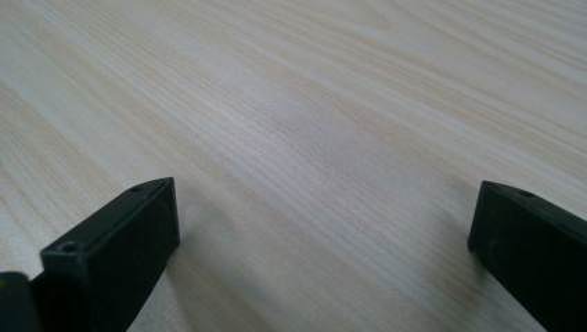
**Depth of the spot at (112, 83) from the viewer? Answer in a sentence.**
Measured from the camera, the spot at (112, 83) is 127 millimetres away.

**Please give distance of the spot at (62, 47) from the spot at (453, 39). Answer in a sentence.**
The spot at (62, 47) and the spot at (453, 39) are 180 millimetres apart.

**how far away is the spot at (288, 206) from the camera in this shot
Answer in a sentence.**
By my estimate, the spot at (288, 206) is 102 millimetres from the camera.

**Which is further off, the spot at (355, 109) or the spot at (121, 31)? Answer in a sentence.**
Of the spot at (355, 109) and the spot at (121, 31), the more distant from the viewpoint is the spot at (121, 31).

